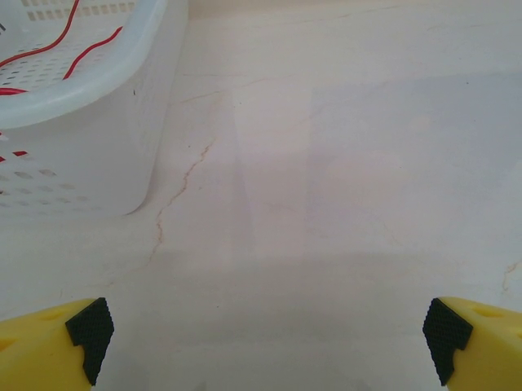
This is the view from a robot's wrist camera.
Compared with the fingertips, the basket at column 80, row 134 sits off to the side by 2.6 inches left.
Relative to where the jaws point in the wrist view, the basket is 1.7 inches up.
The forward distance from the fingertips along the gripper's pointing direction to the basket is 1.6 inches.
